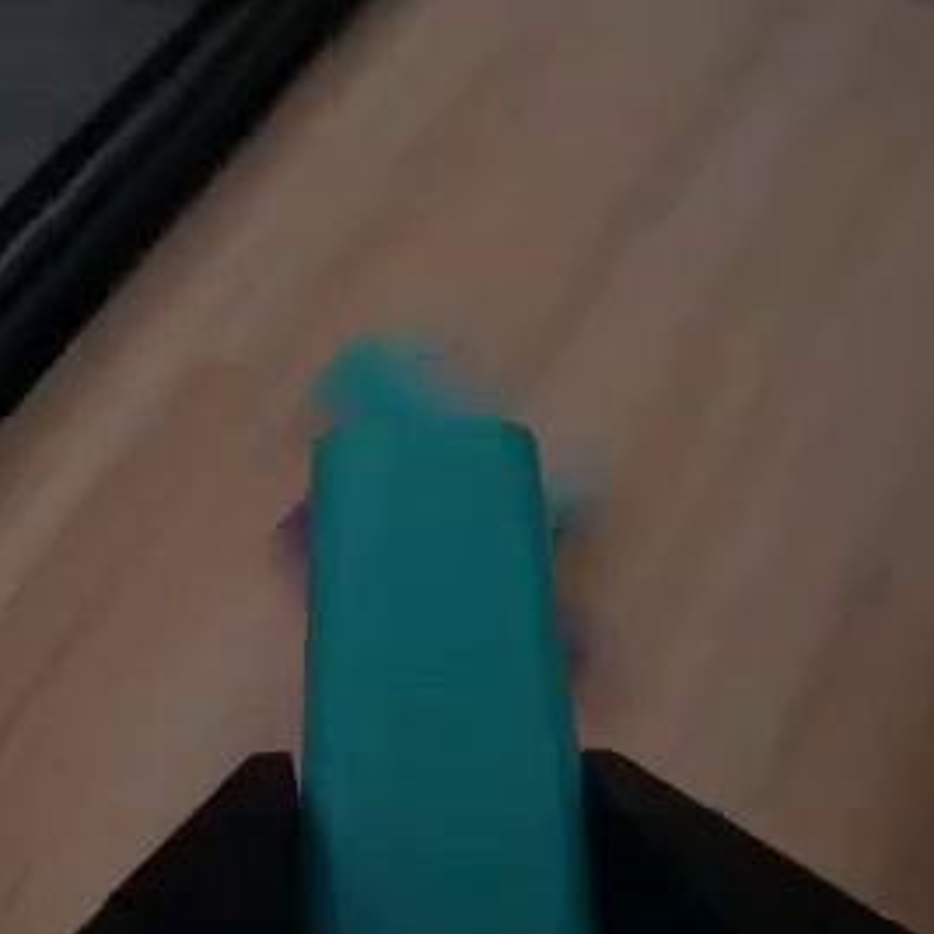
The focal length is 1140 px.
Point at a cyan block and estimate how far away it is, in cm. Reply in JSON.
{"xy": [432, 883], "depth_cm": 8.9}
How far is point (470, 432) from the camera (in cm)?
11.8
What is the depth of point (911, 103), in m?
0.318
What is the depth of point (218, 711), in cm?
26.3
